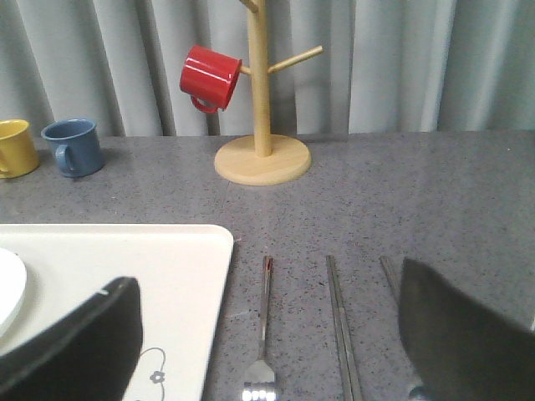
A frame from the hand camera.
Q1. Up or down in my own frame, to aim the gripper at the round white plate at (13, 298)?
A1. down

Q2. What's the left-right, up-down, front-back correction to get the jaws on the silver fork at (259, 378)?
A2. 0.8 centimetres left; 18.5 centimetres down; 15.9 centimetres forward

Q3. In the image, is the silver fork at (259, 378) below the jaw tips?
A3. yes

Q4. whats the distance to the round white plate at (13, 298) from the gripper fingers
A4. 37.4 centimetres

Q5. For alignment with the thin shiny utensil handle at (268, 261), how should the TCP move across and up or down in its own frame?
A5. 0.1 centimetres left; 15.4 centimetres down

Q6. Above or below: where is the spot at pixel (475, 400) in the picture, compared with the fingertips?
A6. below

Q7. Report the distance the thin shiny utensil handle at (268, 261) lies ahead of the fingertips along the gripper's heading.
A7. 28.9 centimetres

